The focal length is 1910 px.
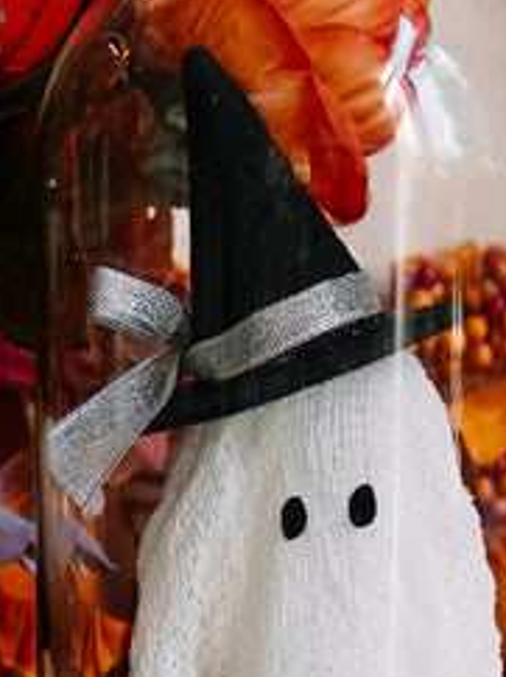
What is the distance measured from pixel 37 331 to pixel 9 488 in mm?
159

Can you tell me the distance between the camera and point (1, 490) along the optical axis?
0.85 metres

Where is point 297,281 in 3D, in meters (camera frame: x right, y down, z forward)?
(0.01, -0.02, 0.59)

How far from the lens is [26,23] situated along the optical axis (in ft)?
2.28

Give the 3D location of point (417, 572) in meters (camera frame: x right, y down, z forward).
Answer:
(0.05, 0.07, 0.59)

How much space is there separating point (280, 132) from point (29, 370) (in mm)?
237

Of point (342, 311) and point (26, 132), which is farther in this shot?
point (26, 132)

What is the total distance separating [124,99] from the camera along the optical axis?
681mm

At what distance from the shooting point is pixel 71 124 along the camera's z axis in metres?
0.70

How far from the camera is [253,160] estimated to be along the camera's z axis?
1.98ft

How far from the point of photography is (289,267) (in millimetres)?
592

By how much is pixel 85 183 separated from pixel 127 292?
0.26 ft

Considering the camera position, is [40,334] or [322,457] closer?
[322,457]

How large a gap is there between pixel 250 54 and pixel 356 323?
112 millimetres

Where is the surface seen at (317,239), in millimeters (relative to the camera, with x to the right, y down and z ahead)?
(20, -30, 592)

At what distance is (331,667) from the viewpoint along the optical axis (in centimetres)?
58

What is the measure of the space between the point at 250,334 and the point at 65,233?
5.4 inches

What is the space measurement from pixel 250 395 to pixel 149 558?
0.07 metres

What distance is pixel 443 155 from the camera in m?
0.63

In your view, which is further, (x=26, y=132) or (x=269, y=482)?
(x=26, y=132)

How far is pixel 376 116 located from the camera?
24.8 inches
